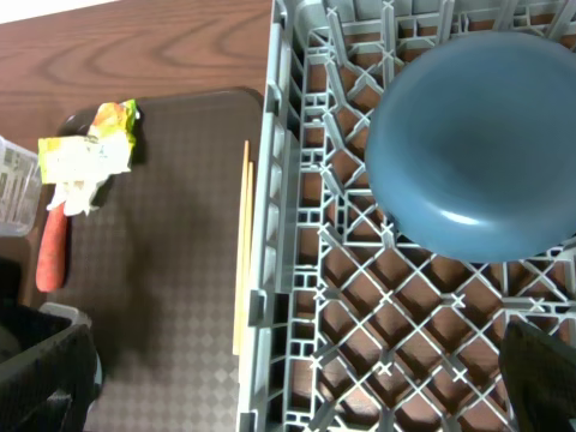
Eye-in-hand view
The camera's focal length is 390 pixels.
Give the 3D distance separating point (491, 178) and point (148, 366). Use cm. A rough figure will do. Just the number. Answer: 40
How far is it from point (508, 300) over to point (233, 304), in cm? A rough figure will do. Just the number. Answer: 27
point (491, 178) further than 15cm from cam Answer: Yep
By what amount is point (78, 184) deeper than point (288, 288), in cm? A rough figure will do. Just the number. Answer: 10
